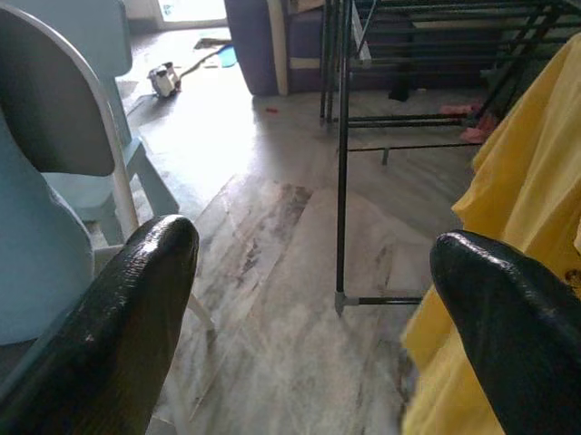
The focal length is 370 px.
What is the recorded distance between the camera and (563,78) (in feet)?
0.863

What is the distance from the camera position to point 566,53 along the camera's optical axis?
0.865 ft

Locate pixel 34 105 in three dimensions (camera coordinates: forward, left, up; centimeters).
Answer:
(35.6, 25.1, 11.0)

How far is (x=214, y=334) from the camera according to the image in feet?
2.732

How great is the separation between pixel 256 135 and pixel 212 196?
0.331 meters

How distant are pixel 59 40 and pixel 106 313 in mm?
389

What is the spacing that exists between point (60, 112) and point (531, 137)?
430 mm

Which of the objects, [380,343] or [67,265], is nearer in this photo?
[67,265]

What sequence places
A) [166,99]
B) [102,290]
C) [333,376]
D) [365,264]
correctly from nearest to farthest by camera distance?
[102,290], [333,376], [365,264], [166,99]

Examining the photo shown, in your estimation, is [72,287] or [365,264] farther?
[365,264]

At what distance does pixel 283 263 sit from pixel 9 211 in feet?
2.209

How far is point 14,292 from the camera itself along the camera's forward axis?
1.201 ft

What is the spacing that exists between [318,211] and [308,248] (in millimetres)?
139

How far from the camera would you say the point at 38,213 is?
0.360 m

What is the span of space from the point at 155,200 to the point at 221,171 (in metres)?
0.252

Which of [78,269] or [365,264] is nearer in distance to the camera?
[78,269]

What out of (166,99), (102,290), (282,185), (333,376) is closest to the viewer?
(102,290)

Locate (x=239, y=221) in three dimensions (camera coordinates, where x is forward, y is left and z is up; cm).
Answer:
(106.7, 15.5, -1.1)

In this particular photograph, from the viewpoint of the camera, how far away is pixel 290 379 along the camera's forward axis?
759mm

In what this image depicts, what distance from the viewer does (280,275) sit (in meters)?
0.932

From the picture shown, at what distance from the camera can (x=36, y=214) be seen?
0.358m

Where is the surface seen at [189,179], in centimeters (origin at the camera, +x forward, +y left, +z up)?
(120.2, 33.8, 12.4)

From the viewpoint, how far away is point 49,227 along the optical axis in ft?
1.207
